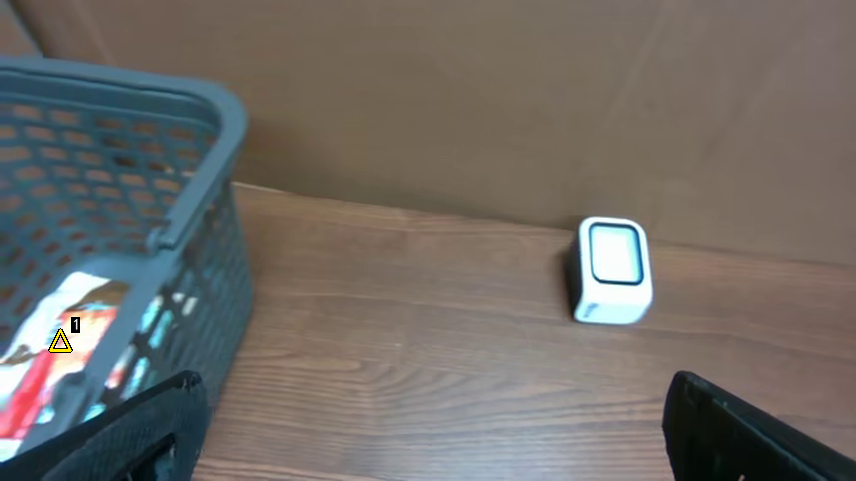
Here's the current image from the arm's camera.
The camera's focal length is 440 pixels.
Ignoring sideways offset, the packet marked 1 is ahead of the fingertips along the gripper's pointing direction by 197 mm.
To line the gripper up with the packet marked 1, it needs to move 288 mm to the left.
